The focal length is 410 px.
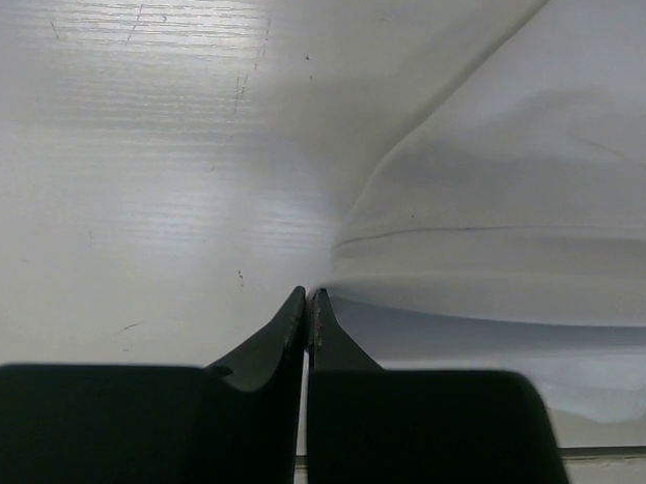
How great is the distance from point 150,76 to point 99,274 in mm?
119

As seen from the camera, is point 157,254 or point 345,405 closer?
point 345,405

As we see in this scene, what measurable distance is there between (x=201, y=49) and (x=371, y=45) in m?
0.080

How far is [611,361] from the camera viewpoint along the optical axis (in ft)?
0.881

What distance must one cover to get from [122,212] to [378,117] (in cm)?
14.7

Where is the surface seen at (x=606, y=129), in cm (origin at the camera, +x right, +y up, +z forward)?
(14.0, 5.6, 19.9)

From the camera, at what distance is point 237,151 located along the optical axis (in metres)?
0.213

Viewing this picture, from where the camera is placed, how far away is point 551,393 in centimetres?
29.4

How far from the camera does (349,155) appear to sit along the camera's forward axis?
21.7cm

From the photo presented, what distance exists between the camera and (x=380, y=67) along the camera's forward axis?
0.199m

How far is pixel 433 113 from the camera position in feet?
0.676

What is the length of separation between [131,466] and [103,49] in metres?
0.209

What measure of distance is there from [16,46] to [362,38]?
0.158 m

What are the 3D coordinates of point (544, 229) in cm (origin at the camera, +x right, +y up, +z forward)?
(11.9, 0.7, 21.7)

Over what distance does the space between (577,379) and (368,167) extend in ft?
0.703

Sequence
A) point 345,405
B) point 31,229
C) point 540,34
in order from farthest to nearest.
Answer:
1. point 31,229
2. point 540,34
3. point 345,405

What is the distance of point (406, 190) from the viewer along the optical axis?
215 mm

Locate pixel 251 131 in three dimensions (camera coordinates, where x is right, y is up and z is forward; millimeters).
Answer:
(-36, 57, 208)

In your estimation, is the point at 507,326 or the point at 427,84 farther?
the point at 507,326

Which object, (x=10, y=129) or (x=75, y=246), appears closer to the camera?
(x=10, y=129)

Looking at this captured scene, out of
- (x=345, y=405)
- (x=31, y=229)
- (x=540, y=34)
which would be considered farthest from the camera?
(x=31, y=229)

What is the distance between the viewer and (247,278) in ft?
0.811

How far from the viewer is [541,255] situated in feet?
0.718
